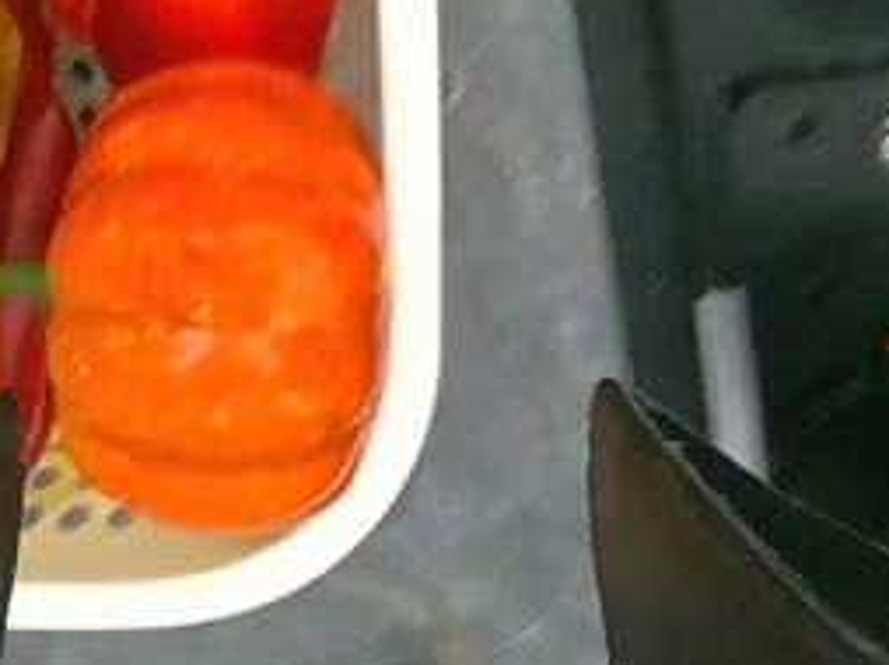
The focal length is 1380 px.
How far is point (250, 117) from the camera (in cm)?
22.1
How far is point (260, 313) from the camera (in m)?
0.210
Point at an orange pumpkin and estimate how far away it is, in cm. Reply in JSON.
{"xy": [215, 253], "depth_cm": 20.8}
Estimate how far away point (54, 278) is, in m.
0.219
